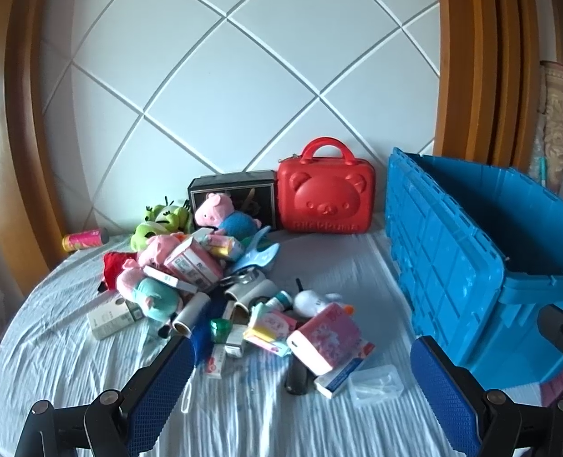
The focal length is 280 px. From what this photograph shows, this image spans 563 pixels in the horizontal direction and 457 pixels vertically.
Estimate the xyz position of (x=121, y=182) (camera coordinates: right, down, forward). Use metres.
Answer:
(-0.603, -0.187, 0.927)

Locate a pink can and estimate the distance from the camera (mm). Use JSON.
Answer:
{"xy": [83, 238], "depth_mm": 878}

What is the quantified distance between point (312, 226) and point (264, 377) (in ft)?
1.721

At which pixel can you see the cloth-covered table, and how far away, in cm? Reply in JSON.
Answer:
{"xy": [263, 438], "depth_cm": 33.9}

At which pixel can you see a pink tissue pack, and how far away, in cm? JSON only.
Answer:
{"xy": [331, 343], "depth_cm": 42.8}

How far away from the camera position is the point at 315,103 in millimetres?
880

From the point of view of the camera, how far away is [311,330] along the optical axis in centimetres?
43.5

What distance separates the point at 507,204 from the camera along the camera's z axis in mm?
634

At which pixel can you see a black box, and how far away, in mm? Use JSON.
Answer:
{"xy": [235, 191], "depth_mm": 856}

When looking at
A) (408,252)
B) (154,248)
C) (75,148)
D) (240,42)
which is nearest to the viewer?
(408,252)

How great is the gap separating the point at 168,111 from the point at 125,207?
1.319 ft

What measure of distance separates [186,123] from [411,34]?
856 millimetres

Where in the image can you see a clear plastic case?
(374,384)

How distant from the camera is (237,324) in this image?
1.836 ft

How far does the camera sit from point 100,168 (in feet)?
2.920

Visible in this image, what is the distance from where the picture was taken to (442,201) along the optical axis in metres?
0.371

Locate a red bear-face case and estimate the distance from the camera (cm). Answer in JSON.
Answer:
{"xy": [325, 194], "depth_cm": 80.9}

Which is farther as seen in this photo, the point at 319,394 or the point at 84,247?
the point at 84,247

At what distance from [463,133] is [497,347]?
854 mm

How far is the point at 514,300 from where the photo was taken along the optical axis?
206 mm

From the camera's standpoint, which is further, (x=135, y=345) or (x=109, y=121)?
(x=109, y=121)

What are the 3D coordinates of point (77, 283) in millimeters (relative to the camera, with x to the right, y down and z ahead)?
(-658, 152, 713)

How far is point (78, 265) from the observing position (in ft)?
2.629
